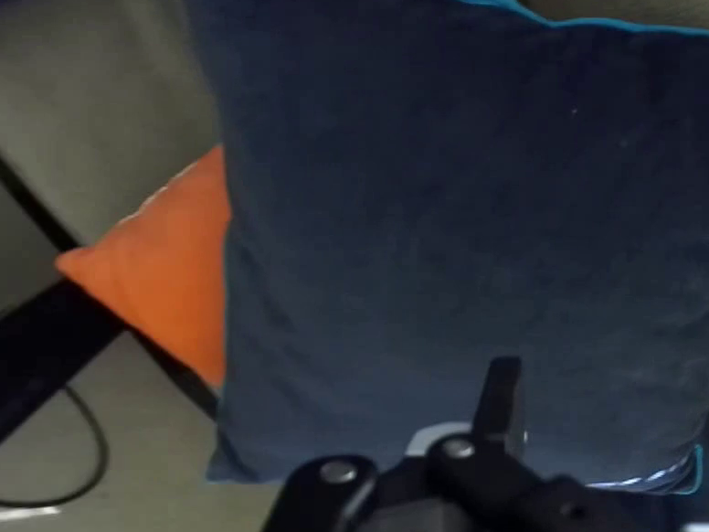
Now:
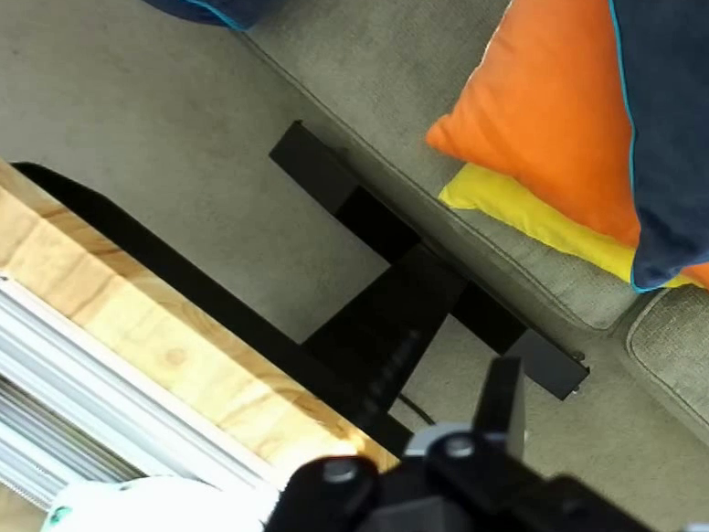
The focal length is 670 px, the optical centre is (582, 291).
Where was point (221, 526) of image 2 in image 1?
out of view
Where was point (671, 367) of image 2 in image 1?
hidden
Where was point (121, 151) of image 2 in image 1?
out of view
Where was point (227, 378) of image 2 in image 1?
out of view
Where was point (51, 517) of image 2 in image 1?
out of view
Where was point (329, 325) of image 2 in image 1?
out of view
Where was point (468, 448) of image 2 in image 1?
on the gripper
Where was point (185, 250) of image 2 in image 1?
out of view
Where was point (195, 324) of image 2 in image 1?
out of view
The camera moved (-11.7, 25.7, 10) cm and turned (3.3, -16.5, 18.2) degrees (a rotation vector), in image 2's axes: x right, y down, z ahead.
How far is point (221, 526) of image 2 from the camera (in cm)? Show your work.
Same point in image 1: out of view, so can't triangulate
Estimated depth: about 46.9 cm
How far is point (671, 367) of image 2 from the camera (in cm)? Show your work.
Same point in image 1: hidden, so can't triangulate
Estimated depth: about 78.2 cm
